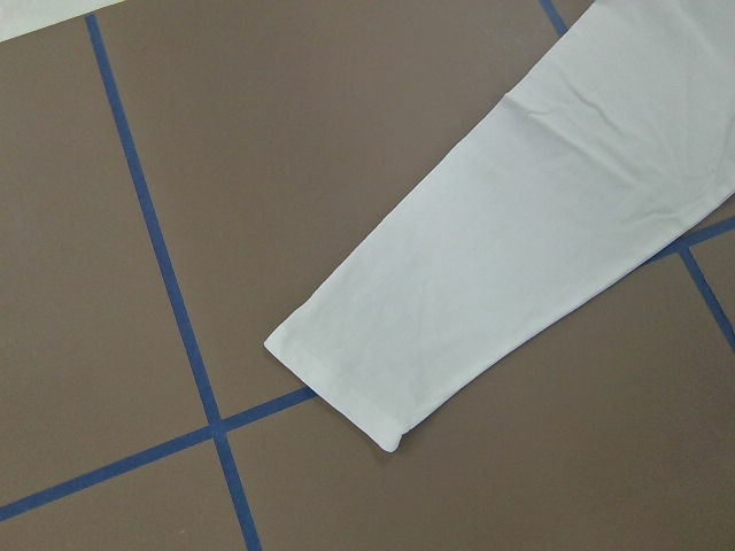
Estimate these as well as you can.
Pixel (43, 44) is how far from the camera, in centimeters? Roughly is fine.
49 centimeters

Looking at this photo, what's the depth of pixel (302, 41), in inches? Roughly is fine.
19 inches

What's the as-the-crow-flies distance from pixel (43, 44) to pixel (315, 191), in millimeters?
294 millimeters

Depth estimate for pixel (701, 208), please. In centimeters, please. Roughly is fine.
45 centimeters

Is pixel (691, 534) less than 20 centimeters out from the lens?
No

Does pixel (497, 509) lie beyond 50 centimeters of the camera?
No

